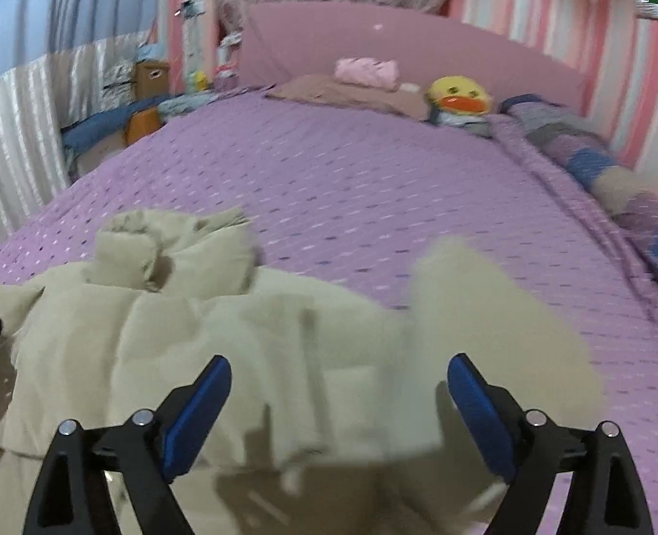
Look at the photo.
Prompt: Compute the depth of the surface at (511, 97) in camera coordinates. Answer in inches.
Response: 45

Prompt: Need depth of the surface at (577, 263) from the camera. Answer in inches.
Response: 18

Prompt: Identify the one closer to the camera: the surface at (270, 76) or the surface at (519, 106).
Response: surface at (519, 106)

Prompt: Which of the surface at (439, 77) and the surface at (193, 160) is at the front, depth-wise?
Response: surface at (193, 160)

Prompt: Now find how far the surface at (193, 160) is from the surface at (519, 106). Answer in inches.
Response: 55

Prompt: Could you estimate how far the surface at (125, 88) is from the camera, in inches?
Response: 50

Prompt: The surface at (270, 76) is how far from the surface at (439, 77), in inches?
Response: 36

